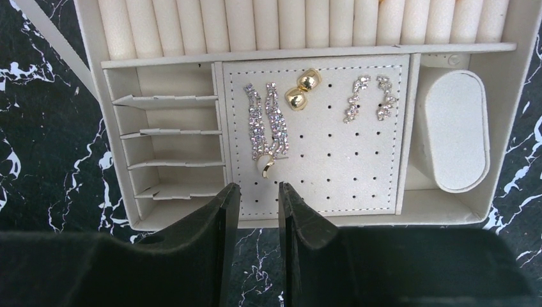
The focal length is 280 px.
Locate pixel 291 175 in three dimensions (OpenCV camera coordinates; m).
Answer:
(0.012, 0.012, 0.169)

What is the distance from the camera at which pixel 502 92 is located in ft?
0.487

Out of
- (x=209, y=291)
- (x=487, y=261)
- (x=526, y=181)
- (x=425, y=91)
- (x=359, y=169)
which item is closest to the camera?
(x=487, y=261)

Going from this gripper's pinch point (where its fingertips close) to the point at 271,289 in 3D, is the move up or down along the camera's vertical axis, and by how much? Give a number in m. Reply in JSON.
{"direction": "down", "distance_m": 0.128}

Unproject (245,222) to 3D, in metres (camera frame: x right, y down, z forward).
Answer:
(-0.017, 0.043, 0.178)

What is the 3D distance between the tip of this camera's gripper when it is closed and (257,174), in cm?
2.0

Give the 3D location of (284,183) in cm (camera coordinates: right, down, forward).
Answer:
(0.7, 1.6, 16.1)

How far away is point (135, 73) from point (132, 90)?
12mm

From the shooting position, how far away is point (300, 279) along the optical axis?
7.1cm

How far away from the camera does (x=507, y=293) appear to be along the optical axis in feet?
0.096

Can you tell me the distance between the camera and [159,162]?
0.553 ft

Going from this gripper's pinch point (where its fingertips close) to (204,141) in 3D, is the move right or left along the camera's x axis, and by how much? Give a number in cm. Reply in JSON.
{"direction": "left", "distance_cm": 3.9}

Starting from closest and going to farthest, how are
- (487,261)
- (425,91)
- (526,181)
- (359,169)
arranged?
(487,261)
(425,91)
(359,169)
(526,181)

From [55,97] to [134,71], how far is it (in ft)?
0.363

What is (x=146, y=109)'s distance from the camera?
0.182 m

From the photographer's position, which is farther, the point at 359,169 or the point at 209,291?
the point at 359,169

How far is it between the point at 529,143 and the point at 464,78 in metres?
0.163

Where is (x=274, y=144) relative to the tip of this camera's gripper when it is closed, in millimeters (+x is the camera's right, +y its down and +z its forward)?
(10, -25, 13)

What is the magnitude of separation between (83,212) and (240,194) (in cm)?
20.0

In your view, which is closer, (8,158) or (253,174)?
(253,174)

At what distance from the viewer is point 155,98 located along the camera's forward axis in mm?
156

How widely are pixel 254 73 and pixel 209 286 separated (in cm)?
10.8

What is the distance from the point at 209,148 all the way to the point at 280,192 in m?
0.067

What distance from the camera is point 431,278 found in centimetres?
3.0

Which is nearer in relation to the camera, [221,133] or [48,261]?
[48,261]

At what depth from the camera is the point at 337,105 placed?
15.6cm

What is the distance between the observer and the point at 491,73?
0.156 meters
